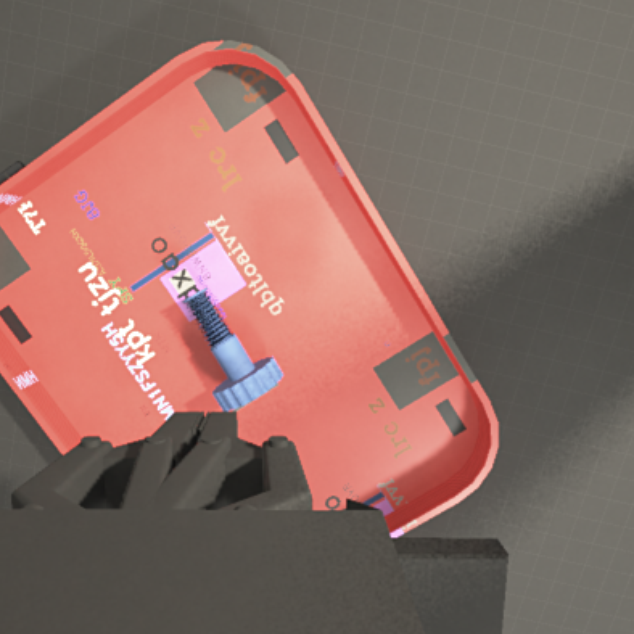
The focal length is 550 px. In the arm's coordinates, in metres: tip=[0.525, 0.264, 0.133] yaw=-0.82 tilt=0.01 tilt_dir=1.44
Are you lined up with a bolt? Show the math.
Bolt: pixel (232, 358)
Where the gripper would land: (246, 354)
Gap right in the image: about -0.007 m
Gap up in the image: about 0.000 m
Image right, in the arm's axes = (cos(yaw), sin(yaw)) = (cos(-0.82), sin(-0.82)) = (0.682, -0.731)
Image up, in the arm's axes = (-sin(yaw), cos(yaw)) = (0.731, 0.682)
Move = gap right * image right + gap up * image up = -0.007 * (0.682, -0.731) + 0.000 * (0.731, 0.682) = (-0.005, 0.005) m
New position = tip + move = (0.525, 0.264) + (-0.005, 0.005) = (0.520, 0.269) m
Distance to move = sqrt((-0.005)^2 + 0.005^2) = 0.007 m
Lined up (within 0.02 m)? 0.007 < 0.02, so yes
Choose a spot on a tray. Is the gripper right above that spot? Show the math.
Tray: pixel (266, 258)
Where the gripper would land: (246, 354)
Gap right in the image: about 0.010 m
Gap up in the image: about 0.050 m
Image right, in the arm's axes = (cos(yaw), sin(yaw)) = (cos(-0.82), sin(-0.82)) = (0.682, -0.731)
Image up, in the arm's axes = (-sin(yaw), cos(yaw)) = (0.731, 0.682)
Move = gap right * image right + gap up * image up = 0.010 * (0.682, -0.731) + 0.050 * (0.731, 0.682) = (0.043, 0.027) m
New position = tip + move = (0.525, 0.264) + (0.043, 0.027) = (0.568, 0.291) m
Distance to move = sqrt(0.043^2 + 0.027^2) = 0.051 m
Lined up (within 0.02 m)? 0.051 >= 0.02, so no
